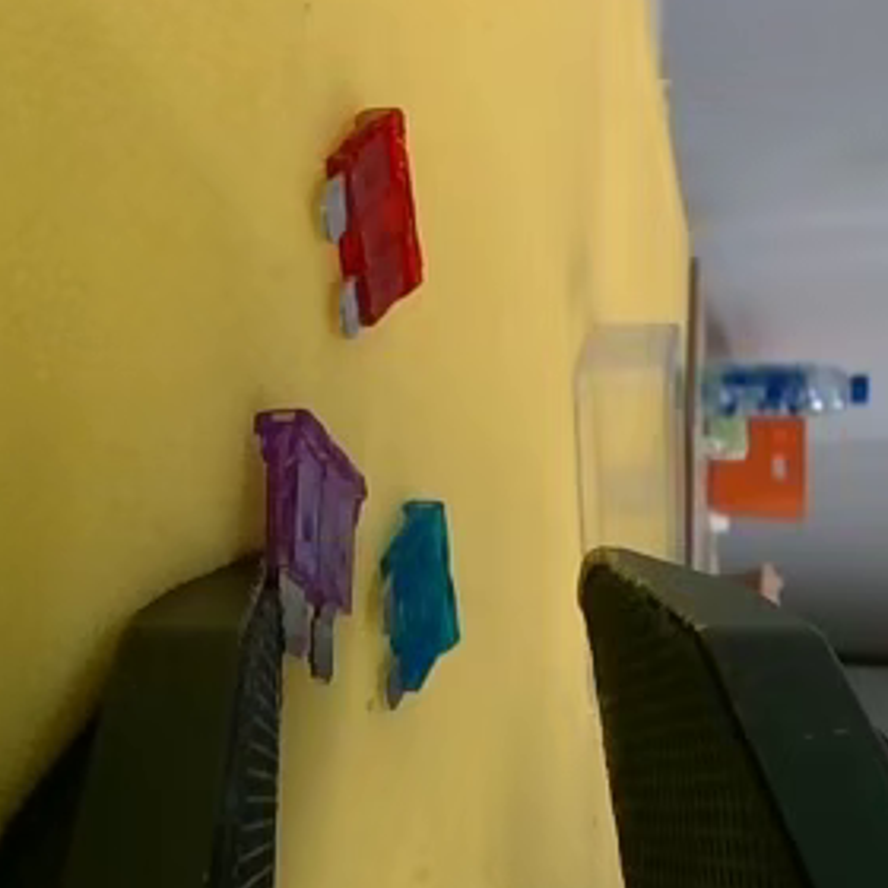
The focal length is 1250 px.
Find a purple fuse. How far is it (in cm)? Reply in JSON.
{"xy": [309, 512], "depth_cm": 10.5}
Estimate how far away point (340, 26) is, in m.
0.122
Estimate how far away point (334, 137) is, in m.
0.123
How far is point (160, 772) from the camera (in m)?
0.069
